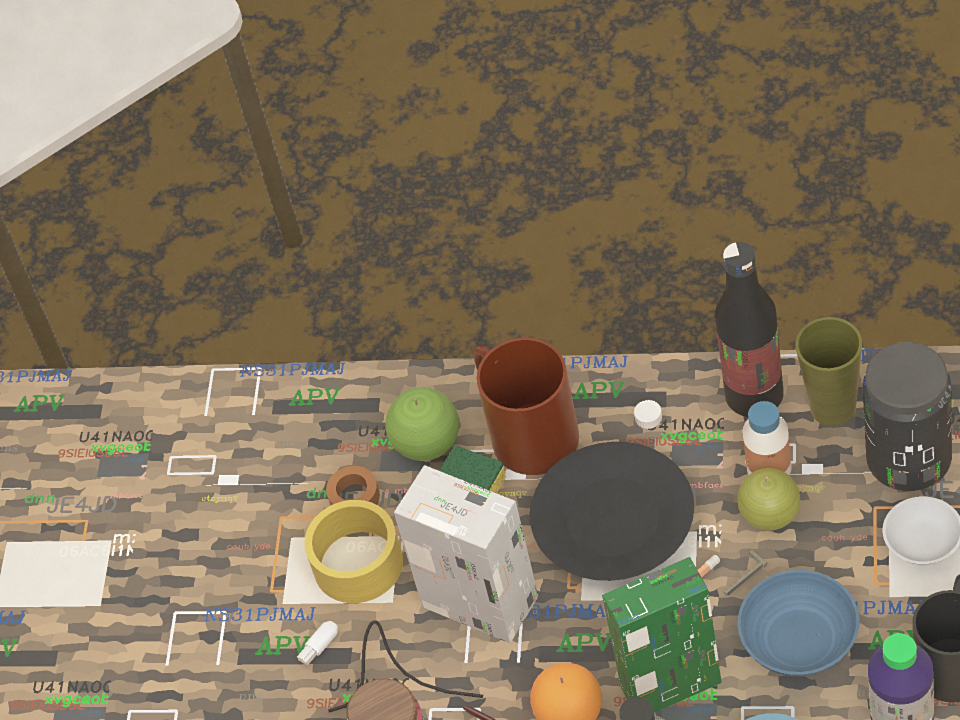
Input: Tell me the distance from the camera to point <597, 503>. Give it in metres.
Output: 2.82 meters.
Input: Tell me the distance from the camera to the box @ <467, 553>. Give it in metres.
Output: 2.63 meters.
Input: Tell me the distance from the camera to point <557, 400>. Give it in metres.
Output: 2.78 meters.
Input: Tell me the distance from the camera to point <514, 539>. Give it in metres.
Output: 2.66 meters.
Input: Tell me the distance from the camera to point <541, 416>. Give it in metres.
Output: 2.78 meters.
